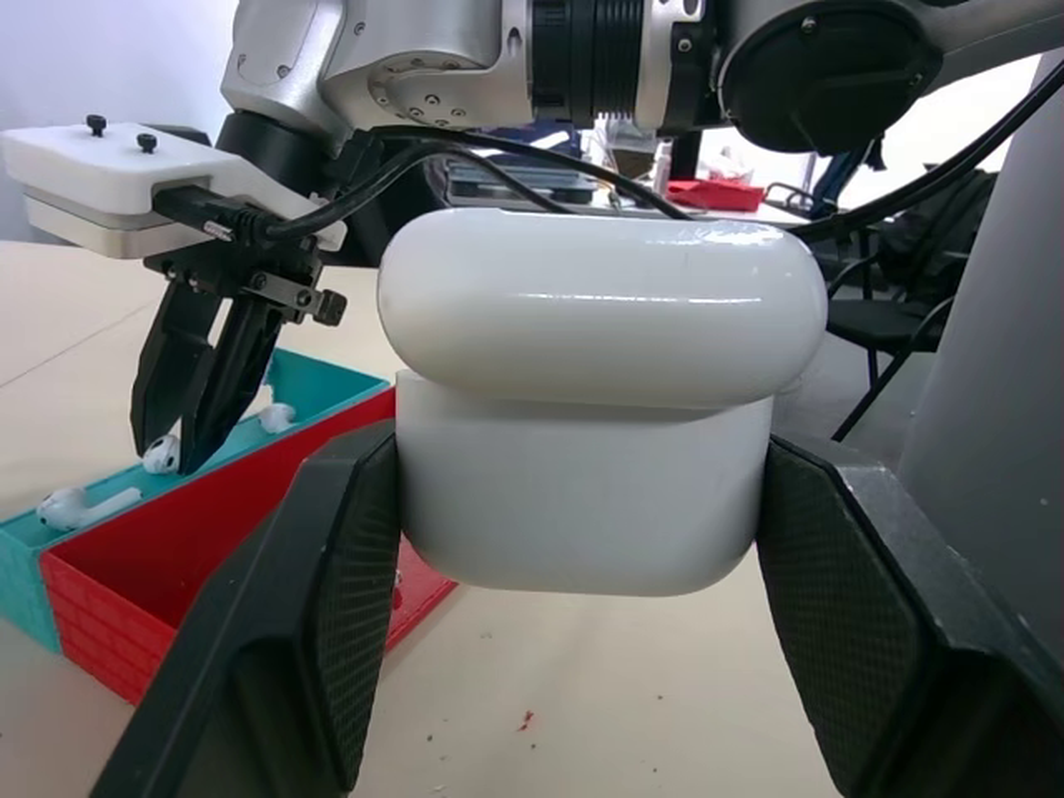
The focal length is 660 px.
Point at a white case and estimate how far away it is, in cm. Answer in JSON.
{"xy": [599, 401], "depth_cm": 7.9}
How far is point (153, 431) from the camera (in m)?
0.246
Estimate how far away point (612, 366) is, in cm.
7.5
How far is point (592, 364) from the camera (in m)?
0.075
